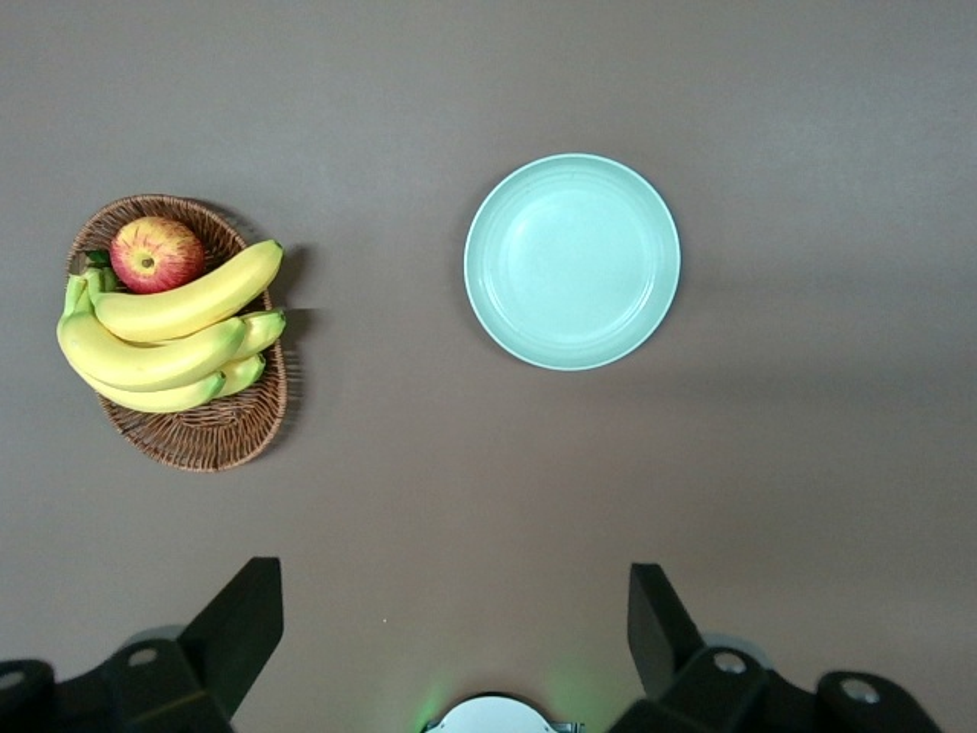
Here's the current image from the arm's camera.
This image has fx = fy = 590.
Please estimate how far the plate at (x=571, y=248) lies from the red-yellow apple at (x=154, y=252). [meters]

Approximately 0.376 meters.

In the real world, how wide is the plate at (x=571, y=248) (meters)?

Somewhere near 0.198 meters.

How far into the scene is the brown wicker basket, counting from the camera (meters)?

Looks like 0.625 meters.

